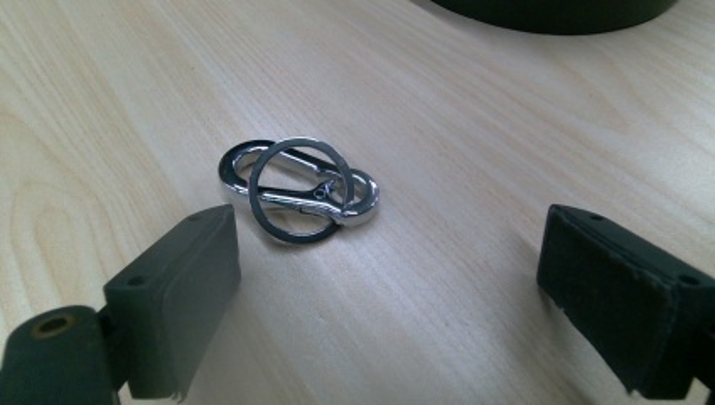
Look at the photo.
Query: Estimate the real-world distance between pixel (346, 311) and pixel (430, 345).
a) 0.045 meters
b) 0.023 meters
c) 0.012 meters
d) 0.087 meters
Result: b
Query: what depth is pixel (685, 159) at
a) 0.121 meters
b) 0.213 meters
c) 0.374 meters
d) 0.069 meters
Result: a
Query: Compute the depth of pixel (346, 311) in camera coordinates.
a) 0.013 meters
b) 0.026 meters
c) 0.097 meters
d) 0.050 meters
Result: c
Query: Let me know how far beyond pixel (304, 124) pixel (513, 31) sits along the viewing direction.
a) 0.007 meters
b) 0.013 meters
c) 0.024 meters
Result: c
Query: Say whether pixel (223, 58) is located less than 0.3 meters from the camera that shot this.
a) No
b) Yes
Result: b
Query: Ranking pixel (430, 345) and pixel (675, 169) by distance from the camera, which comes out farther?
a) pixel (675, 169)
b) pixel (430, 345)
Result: a
